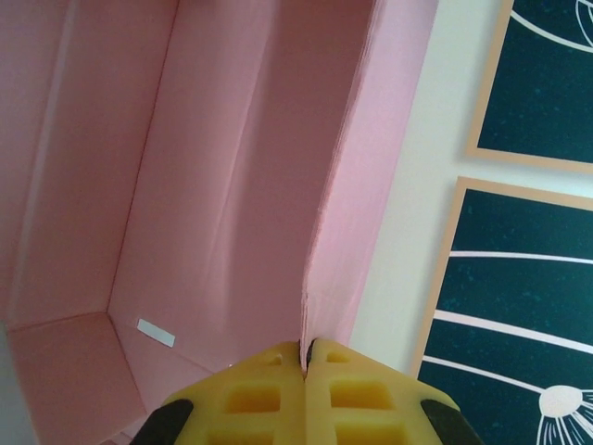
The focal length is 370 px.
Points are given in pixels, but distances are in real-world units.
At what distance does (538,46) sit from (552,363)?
313mm

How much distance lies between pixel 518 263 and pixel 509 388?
13.6 centimetres

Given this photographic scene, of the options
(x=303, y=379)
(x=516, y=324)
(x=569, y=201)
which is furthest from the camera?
(x=516, y=324)

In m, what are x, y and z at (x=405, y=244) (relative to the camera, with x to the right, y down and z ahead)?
(0.125, 0.020, 0.418)

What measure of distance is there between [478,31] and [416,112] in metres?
0.096

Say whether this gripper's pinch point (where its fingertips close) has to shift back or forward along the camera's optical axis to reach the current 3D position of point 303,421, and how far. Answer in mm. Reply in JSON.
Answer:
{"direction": "back", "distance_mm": 36}

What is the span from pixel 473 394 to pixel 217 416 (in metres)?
0.433

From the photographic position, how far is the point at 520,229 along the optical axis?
0.368m

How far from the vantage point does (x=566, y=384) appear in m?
0.364

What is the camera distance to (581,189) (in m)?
0.343

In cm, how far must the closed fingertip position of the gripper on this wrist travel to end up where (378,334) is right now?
37.5

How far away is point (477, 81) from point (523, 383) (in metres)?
0.318

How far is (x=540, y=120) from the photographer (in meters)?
0.352

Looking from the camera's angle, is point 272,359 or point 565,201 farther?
point 565,201

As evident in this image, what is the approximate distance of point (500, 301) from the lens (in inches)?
15.07

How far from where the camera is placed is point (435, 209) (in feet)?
1.316

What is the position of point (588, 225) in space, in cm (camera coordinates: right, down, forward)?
(27.8, -0.1, 34.4)

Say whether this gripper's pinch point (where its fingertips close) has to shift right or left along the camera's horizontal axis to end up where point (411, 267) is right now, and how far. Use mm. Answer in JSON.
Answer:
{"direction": "right", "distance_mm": 130}

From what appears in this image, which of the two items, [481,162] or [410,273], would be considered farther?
[410,273]

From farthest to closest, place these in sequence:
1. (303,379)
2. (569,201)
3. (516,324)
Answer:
(516,324), (569,201), (303,379)

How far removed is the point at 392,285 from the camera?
42.9cm

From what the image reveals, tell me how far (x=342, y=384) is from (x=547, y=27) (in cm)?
41.8

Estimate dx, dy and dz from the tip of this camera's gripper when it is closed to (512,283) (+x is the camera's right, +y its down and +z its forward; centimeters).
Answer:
(22.2, 2.4, 28.3)

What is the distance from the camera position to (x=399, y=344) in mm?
433

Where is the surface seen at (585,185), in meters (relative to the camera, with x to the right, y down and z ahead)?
(0.273, -0.038, 0.342)

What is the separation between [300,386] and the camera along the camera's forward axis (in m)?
0.067
